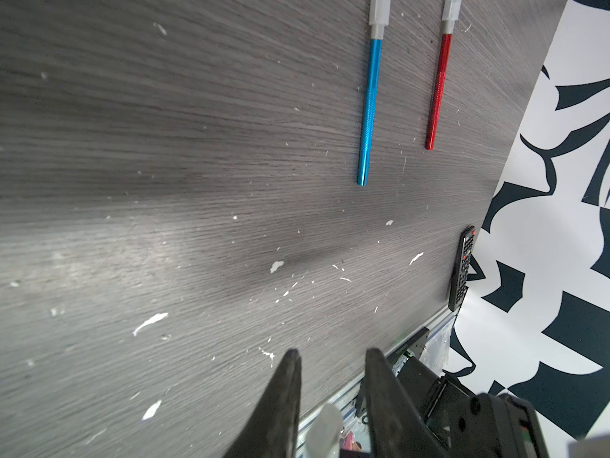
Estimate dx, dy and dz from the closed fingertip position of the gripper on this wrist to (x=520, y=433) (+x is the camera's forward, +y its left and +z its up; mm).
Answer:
(14, -89, -40)

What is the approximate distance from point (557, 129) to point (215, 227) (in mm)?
642

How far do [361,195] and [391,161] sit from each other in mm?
45

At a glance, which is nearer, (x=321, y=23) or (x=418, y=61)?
(x=321, y=23)

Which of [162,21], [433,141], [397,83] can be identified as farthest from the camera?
[433,141]

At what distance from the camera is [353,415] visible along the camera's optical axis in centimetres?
38.6

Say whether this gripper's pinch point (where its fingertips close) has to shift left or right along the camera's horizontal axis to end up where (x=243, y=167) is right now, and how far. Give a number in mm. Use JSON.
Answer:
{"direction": "left", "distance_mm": 42}

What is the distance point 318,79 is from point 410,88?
0.327 ft

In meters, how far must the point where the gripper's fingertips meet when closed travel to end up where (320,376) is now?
0.211

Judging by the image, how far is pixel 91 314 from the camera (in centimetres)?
12.3

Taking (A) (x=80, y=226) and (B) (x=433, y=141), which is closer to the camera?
(A) (x=80, y=226)

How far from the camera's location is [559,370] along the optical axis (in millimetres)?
487

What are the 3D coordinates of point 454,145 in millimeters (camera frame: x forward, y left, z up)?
(291, -182, 96)

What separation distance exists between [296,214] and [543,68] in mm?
613

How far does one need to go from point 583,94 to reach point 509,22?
0.300 m

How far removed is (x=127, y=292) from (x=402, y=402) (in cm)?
12.5

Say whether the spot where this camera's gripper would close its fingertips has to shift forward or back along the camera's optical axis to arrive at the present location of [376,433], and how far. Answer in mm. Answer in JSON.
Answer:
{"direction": "back", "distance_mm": 24}

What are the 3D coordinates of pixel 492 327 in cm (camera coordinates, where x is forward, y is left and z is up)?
(57.8, -44.9, -22.0)

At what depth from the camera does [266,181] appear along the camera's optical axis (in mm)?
151

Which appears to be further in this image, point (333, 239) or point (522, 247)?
point (522, 247)

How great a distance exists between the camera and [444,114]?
251 millimetres

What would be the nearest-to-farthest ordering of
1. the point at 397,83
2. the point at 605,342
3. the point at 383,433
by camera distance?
the point at 383,433, the point at 397,83, the point at 605,342

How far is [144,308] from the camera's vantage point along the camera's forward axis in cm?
13.6

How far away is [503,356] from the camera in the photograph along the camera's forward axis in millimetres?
568

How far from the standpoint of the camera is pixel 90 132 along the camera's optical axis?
9.9 cm

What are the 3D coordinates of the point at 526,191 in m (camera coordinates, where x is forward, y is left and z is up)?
(0.493, -0.467, 0.074)

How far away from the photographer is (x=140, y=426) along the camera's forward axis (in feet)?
0.529
